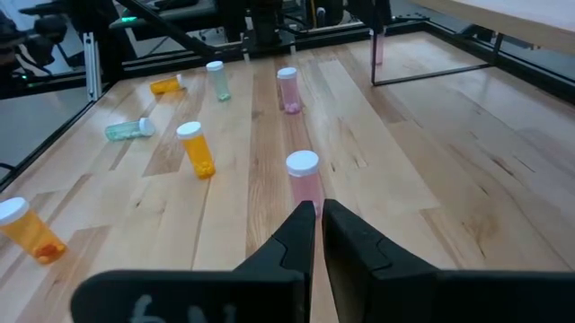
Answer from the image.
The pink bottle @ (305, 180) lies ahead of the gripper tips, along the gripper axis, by 11.5 centimetres.
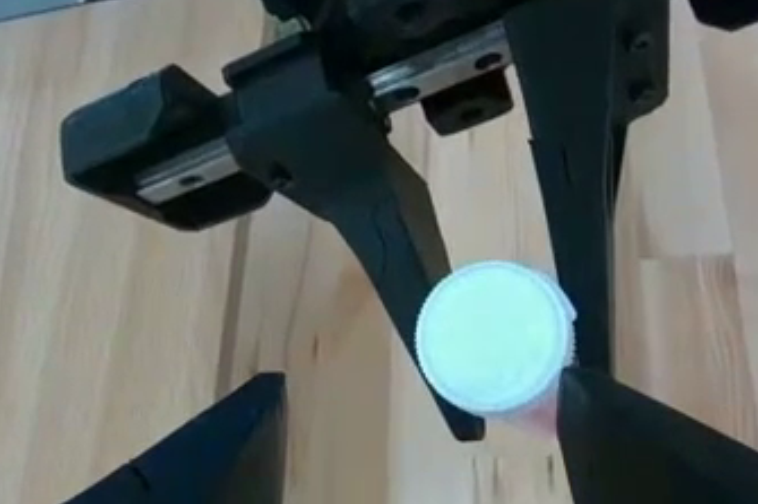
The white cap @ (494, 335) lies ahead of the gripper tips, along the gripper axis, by 1.8 centimetres.
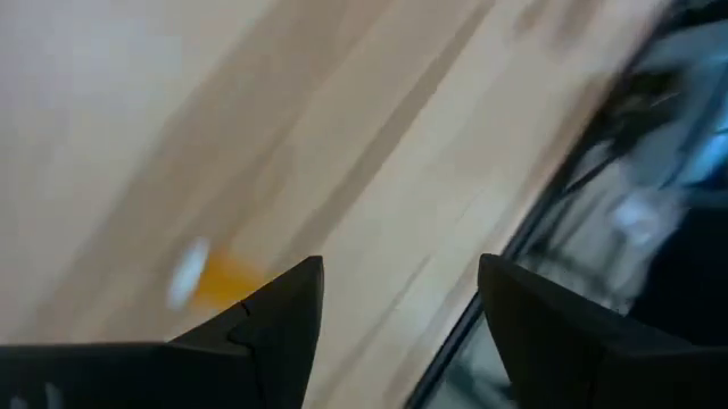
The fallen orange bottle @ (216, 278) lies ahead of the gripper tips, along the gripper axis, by 8.0 centimetres.
